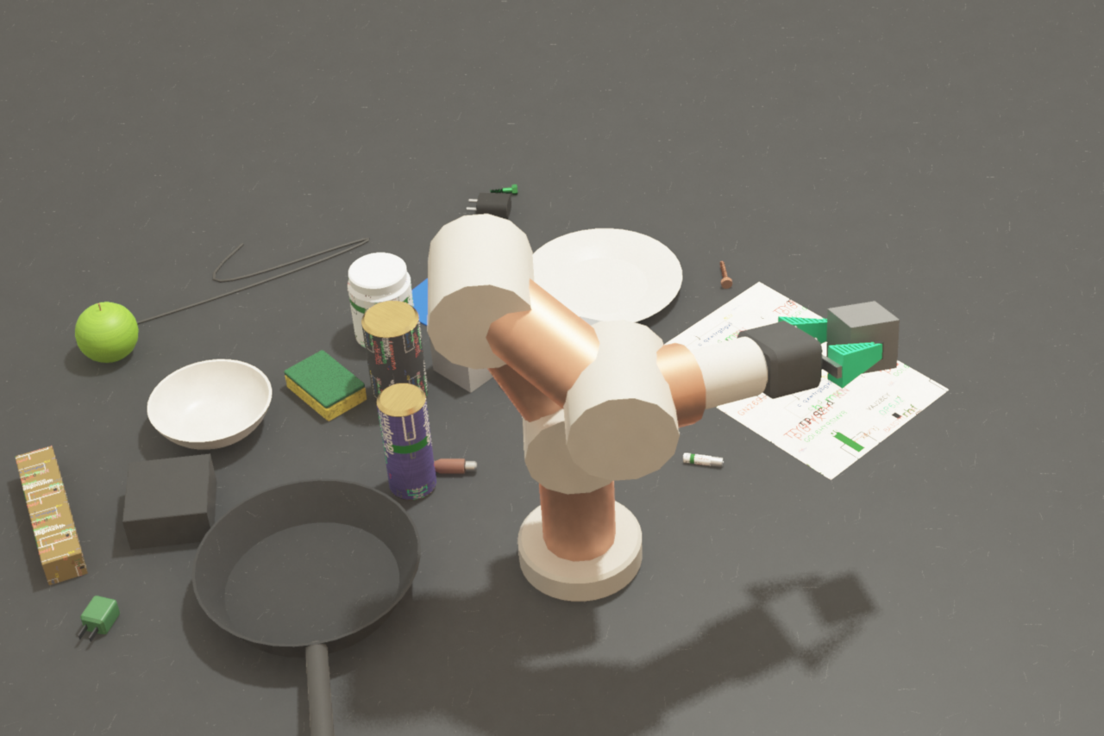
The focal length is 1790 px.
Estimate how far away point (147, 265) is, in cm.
235.5
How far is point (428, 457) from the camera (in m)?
1.965
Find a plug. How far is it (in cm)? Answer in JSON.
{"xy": [454, 466], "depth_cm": 201.3}
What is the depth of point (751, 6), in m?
2.790
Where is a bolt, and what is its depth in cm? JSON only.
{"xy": [725, 279], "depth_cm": 224.6}
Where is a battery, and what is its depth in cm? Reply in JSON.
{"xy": [703, 459], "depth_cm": 200.8}
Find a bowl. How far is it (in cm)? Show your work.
Pixel: (210, 403)
Edge pixels: (147, 404), (268, 404)
Size in pixels = 268 − 147 = 121 px
True size ≈ 13.9 cm
Depth = focal length × true size / size in pixels = 1790 × 13.9 / 121 = 205.6 cm
